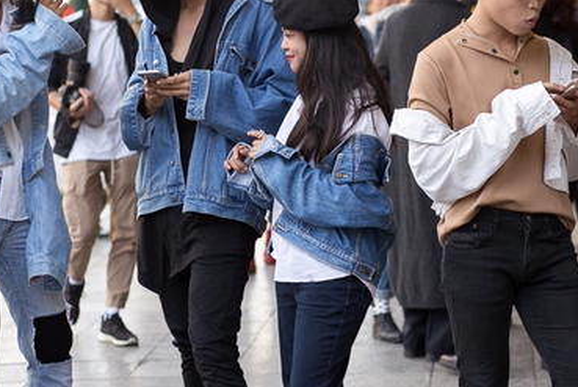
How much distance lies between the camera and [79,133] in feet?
28.1

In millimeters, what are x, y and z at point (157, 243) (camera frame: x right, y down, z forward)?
(-438, 167, 4831)

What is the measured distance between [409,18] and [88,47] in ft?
7.01

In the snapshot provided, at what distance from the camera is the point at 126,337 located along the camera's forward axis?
821 centimetres

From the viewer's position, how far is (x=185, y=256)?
4725 millimetres

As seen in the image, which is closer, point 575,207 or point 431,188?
point 431,188

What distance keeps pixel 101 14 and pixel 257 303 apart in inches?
86.4

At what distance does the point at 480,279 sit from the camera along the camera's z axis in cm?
417

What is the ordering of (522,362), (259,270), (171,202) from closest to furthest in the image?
(171,202) < (522,362) < (259,270)

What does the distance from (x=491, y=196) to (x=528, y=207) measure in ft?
0.38

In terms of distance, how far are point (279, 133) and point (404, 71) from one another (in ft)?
9.51

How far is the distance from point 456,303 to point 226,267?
83 cm

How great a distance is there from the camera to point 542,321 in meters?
4.20

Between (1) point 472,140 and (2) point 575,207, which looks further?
(2) point 575,207

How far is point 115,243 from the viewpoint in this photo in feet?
27.7

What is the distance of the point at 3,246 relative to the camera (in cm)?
484

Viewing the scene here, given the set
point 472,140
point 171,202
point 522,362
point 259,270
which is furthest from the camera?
point 259,270

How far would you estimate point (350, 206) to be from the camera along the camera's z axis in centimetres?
424

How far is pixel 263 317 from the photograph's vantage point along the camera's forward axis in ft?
29.3

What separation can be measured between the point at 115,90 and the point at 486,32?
4561 millimetres

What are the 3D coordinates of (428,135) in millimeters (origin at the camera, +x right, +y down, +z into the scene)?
(394, -164, 4081)

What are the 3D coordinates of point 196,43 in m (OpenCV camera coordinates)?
(-0.30, -0.49, 4.75)

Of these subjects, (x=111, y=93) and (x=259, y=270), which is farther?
(x=259, y=270)
